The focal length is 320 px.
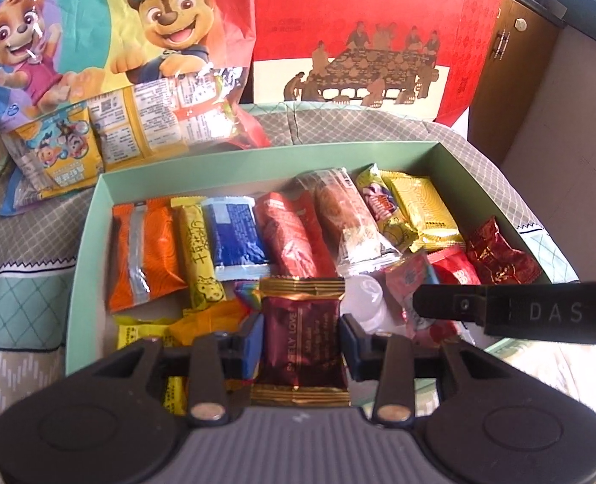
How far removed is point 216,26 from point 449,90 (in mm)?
455

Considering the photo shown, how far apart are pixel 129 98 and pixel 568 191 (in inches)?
56.64

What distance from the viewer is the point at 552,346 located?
23.9 cm

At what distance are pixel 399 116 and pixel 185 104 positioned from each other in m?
0.34

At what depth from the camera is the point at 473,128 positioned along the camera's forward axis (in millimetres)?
1000

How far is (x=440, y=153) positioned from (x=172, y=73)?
32.1 centimetres

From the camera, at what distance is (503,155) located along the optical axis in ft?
3.88

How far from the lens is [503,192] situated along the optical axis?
38.9 cm

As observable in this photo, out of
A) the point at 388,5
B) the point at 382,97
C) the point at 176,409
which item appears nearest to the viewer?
the point at 176,409

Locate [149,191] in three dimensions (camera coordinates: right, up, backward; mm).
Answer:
(-147, 50, -289)

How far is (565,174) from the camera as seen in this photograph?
0.93m

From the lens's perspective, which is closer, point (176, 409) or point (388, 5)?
point (176, 409)

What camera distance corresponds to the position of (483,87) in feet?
2.79

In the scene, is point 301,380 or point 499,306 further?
point 301,380

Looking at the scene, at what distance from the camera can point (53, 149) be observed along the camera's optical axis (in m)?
0.27

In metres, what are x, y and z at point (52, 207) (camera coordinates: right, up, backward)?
(-0.289, 0.041, -0.290)

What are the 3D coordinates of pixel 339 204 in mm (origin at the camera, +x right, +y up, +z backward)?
(38, 34, -285)

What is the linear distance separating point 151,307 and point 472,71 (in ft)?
2.37

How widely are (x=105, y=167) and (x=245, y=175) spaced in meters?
0.18

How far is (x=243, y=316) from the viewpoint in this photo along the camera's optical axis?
0.676 ft

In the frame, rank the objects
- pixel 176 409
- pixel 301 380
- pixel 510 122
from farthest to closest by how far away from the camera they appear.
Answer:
pixel 510 122 > pixel 176 409 > pixel 301 380

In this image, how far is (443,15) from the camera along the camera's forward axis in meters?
0.39

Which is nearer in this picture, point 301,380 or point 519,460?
point 519,460
